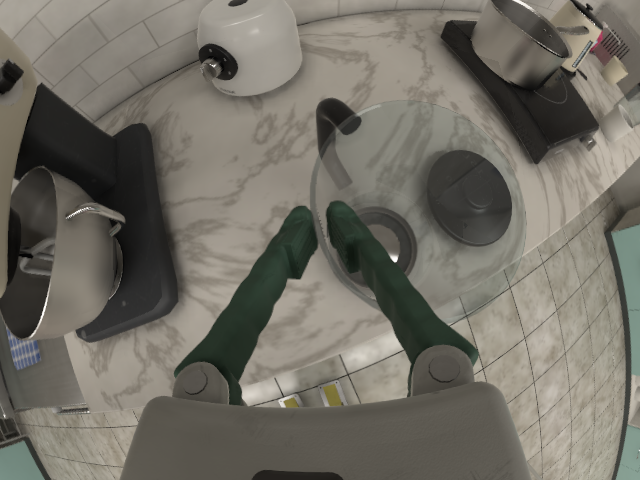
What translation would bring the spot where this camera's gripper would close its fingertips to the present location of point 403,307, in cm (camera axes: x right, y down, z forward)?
(2.9, 3.5, -8.6)

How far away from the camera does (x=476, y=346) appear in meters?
1.138

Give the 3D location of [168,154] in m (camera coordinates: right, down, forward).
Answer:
(-0.253, -0.143, 0.376)

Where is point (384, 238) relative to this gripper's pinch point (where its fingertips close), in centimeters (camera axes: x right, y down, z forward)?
(7.6, 0.8, 13.4)

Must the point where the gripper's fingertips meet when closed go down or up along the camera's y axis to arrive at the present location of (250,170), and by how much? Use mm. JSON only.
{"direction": "up", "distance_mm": 90}

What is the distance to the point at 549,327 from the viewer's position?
3.702 feet

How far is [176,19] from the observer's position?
306mm

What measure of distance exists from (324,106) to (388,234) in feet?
0.596

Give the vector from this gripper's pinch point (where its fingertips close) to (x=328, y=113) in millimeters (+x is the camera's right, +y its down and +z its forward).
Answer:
(5, -81, -1)

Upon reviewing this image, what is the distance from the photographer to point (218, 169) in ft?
1.202

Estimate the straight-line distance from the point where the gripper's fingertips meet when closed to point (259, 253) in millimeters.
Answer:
186

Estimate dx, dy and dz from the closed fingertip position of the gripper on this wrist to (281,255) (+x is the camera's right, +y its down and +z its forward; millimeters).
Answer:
(-22, 18, -39)

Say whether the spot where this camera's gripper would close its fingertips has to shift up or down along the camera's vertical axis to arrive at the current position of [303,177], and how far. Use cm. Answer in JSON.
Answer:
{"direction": "up", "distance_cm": 7.7}

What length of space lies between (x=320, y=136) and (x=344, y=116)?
5.7 cm

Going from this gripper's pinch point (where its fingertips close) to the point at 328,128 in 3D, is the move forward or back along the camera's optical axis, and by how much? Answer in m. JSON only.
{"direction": "forward", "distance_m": 0.031}

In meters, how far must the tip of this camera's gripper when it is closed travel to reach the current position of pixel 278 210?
0.187

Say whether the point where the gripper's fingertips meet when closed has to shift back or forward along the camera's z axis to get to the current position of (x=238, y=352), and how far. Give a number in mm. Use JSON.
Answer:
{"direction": "back", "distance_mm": 82}

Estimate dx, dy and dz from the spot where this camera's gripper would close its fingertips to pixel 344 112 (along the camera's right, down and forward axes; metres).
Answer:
(0.016, -0.078, -0.008)

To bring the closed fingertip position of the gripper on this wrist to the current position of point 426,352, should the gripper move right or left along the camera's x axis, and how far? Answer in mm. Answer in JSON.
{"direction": "right", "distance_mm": 30}
